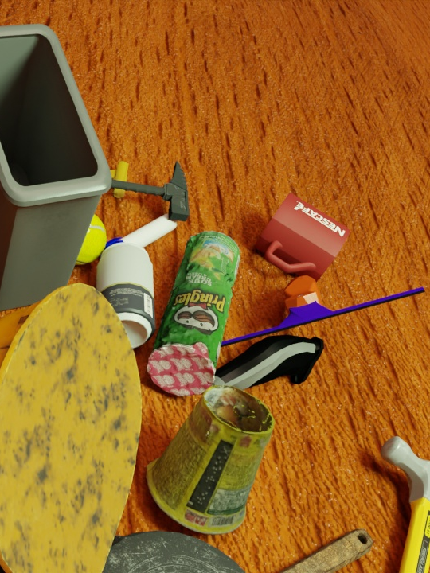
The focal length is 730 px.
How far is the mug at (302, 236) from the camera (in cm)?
98.0
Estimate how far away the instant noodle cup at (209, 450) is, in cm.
66.6
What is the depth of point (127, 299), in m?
0.783
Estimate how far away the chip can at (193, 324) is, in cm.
82.8
